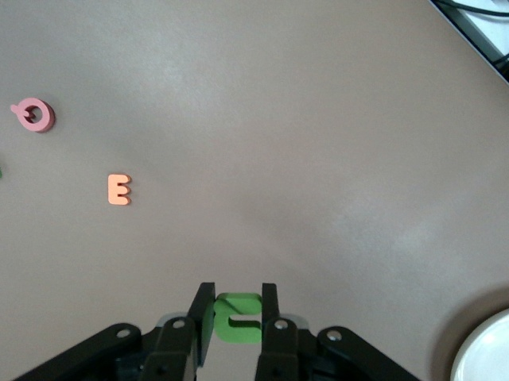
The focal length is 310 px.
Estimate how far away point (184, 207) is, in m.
0.334
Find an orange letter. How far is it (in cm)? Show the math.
Position in the image: (117, 190)
Endpoints: (119, 174), (119, 204)
Apparent span = 204 − 174 = 30 px
Real span ≈ 3.2 cm
Distance from the camera = focal length × real span ÷ apparent span = 310 × 3.2 ÷ 30 = 33.1 cm
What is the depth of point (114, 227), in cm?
33.6
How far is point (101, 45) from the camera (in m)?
0.305
